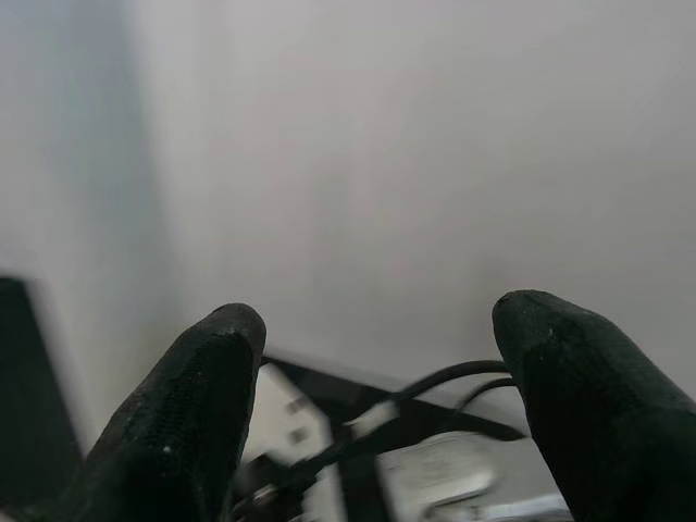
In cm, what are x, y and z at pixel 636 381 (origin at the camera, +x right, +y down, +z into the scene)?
(4.2, 1.8, 6.3)

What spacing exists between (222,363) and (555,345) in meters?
0.057

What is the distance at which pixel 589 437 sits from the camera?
0.212ft

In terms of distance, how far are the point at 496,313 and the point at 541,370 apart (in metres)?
0.023

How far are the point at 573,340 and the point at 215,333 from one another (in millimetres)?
62

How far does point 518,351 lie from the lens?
86 millimetres

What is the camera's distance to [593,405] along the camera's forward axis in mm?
65

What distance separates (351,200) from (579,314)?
0.331 m

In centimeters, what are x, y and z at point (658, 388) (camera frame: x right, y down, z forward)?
(4.4, 1.9, 6.1)

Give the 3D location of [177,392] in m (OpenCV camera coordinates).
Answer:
(-0.026, 0.020, 0.066)

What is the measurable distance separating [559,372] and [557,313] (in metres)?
0.012

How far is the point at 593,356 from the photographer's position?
6.9 centimetres

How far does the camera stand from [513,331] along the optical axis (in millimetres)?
89

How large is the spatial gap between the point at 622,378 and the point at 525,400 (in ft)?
0.071

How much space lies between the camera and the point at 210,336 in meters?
0.078

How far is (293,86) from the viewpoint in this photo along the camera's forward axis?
0.369m

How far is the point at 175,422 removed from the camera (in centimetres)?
6.2

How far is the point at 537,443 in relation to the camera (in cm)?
7.8
